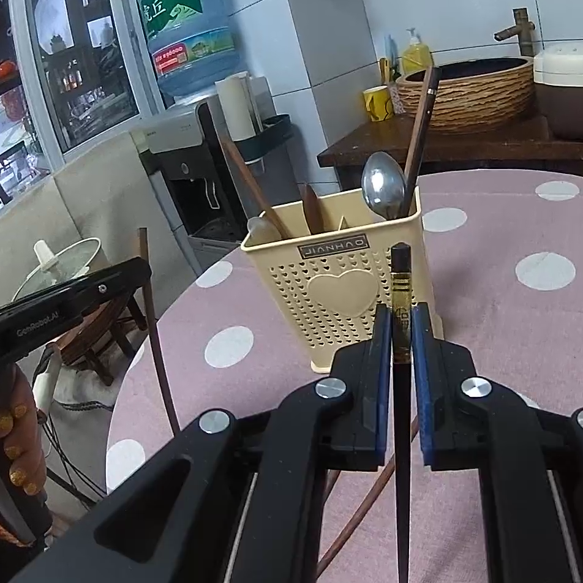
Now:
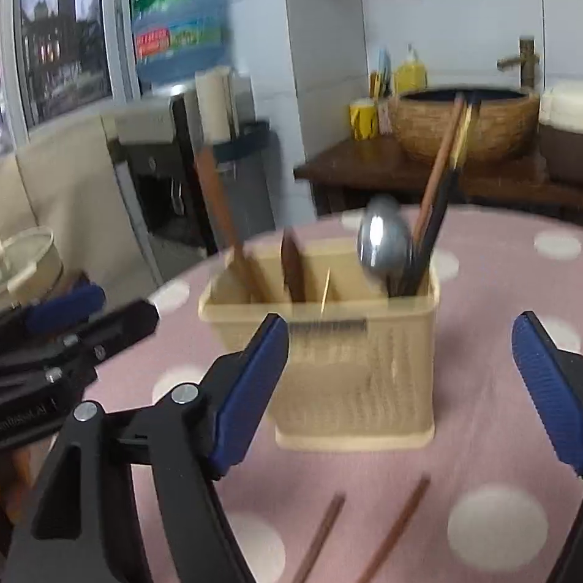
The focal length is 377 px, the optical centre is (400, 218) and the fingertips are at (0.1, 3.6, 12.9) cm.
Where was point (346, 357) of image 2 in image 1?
[355, 268]
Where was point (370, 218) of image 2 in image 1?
[372, 167]
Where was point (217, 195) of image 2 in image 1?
[246, 179]
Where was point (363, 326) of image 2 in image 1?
[364, 240]
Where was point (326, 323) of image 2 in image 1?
[335, 239]
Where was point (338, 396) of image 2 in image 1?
[356, 317]
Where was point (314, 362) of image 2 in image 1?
[330, 275]
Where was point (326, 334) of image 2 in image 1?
[337, 251]
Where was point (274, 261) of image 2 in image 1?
[298, 208]
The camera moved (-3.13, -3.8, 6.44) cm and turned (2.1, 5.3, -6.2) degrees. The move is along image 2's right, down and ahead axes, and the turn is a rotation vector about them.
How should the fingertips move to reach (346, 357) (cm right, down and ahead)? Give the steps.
In image 1: (355, 268)
Lens distortion: too large to triangulate
Estimated depth ≈ 20.8 cm
Right of the camera ≈ -3.1 cm
Down from the camera ≈ 8.1 cm
From the fingertips = (right, down, depth) - fingertips = (-3.1, 8.1, 20.8) - (0.1, 3.6, 12.9) = (-3.2, 4.5, 7.9) cm
Between the fingers? no
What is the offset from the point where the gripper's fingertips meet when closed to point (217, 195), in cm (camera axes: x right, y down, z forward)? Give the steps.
In image 1: (246, 179)
Lens distortion: too large to triangulate
Estimated depth ≈ 22.8 cm
Right of the camera ≈ -12.1 cm
Down from the camera ≈ -1.5 cm
From the fingertips = (right, down, depth) - fingertips = (-12.1, -1.5, 22.8) - (0.1, 3.6, 12.9) = (-12.2, -5.1, 9.9) cm
Between the fingers? no
